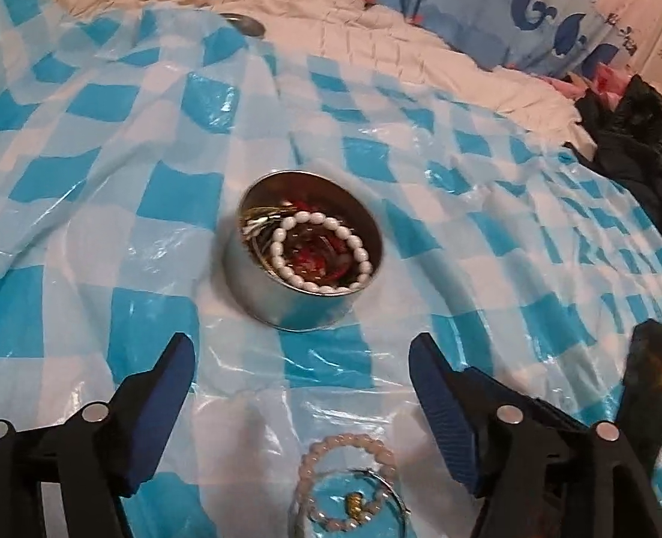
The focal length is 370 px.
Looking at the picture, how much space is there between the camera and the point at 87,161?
197 mm

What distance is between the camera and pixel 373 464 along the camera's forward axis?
0.189 meters

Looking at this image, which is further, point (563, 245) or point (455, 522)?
point (563, 245)

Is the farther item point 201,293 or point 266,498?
point 201,293

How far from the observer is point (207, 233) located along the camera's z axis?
232 millimetres

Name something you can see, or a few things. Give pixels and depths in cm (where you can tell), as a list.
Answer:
- blue-and-white checked plastic sheet (2, 214): 15.2 cm
- metal tin lid (245, 24)
- silver bangle (349, 529)
- white bead bracelet (323, 253)
- pink bead bracelet (350, 451)

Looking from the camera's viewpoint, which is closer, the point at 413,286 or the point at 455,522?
the point at 455,522

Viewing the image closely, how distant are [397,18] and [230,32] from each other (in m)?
0.699

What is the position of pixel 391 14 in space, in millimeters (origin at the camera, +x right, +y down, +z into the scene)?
(180, -679, 819)

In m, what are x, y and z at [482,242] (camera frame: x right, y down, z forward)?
(0.144, -0.023, 0.332)

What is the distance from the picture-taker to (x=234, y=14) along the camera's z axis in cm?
55.0

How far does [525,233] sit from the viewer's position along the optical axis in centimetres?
35.2

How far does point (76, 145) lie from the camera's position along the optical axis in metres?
0.214

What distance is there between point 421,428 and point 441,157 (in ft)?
1.136

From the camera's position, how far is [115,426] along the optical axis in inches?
2.71

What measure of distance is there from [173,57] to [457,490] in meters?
0.461

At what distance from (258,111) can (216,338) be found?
0.700 feet

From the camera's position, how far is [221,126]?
299 mm
